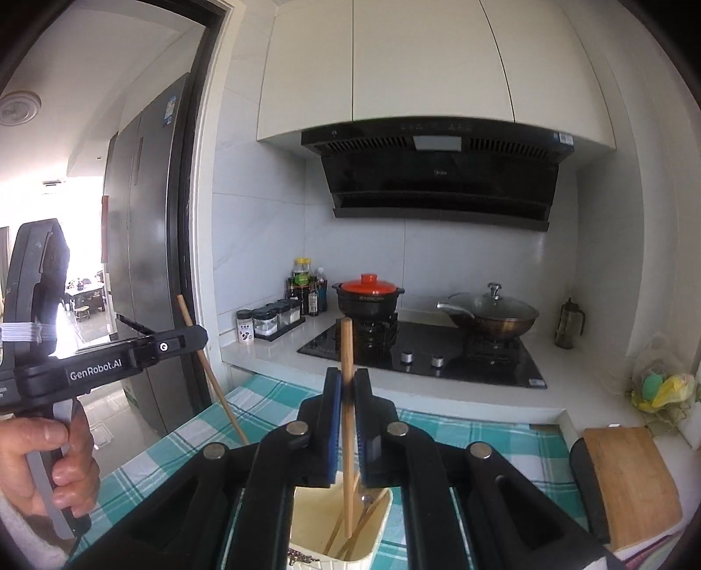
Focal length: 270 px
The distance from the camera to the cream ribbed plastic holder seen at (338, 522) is 26.5 cm.
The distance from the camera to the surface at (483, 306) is 72.2 cm.
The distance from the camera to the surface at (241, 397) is 65.4 cm.
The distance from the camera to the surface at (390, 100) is 63.6 cm.
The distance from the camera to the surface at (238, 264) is 87.8 cm.
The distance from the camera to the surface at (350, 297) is 87.8 cm.
